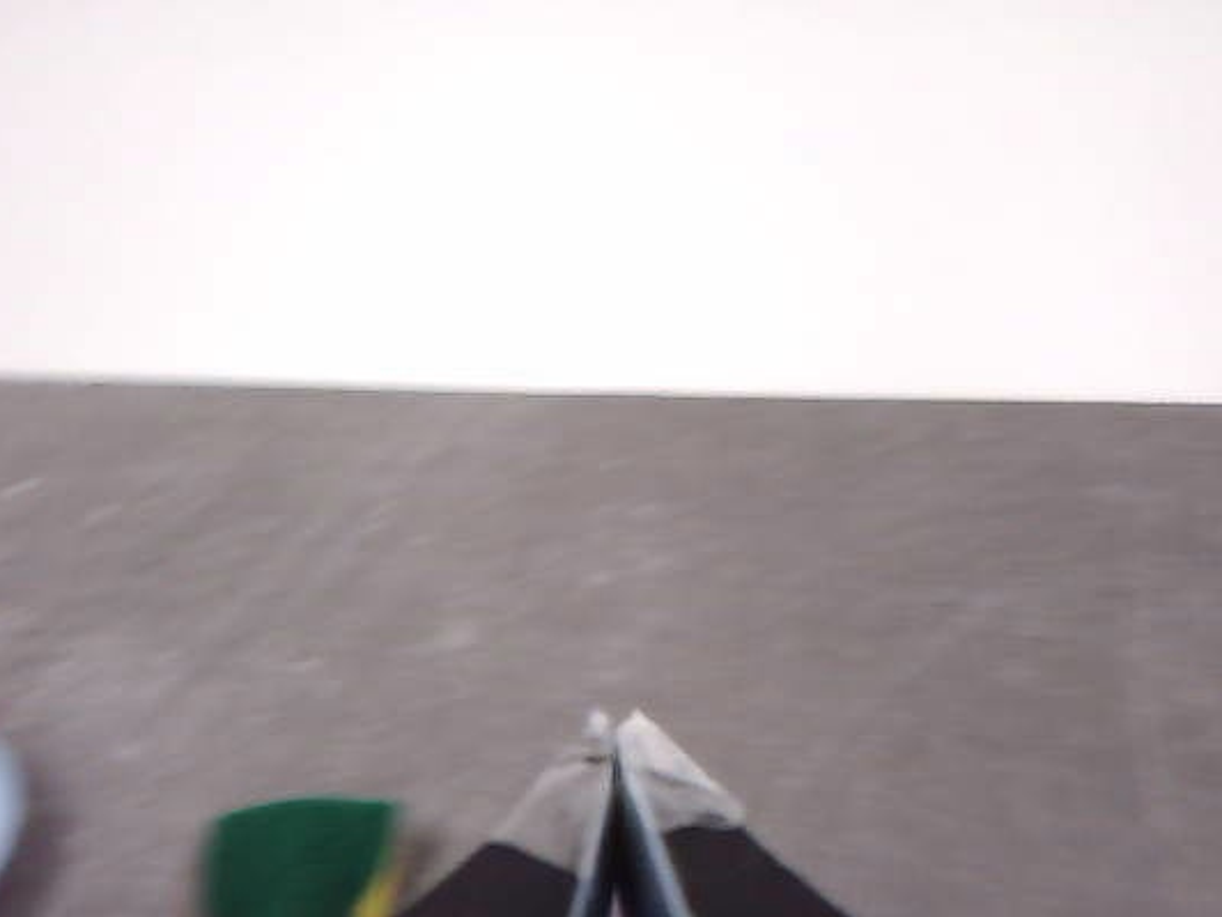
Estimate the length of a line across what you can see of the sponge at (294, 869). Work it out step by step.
True span ≈ 6.4 cm
Edge pixels: (205, 869), (393, 869)
Apparent span = 393 - 205 = 188 px
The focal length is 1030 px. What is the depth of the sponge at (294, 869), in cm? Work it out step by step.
Distance from the camera = focal length * true span / apparent span = 1030 * 6.4 / 188 = 35.1 cm
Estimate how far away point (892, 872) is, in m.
0.388
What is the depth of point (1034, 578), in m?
0.562
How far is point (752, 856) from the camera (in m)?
0.095
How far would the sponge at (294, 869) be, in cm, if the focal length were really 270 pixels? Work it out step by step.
Distance from the camera = focal length * true span / apparent span = 270 * 6.4 / 188 = 9.2 cm
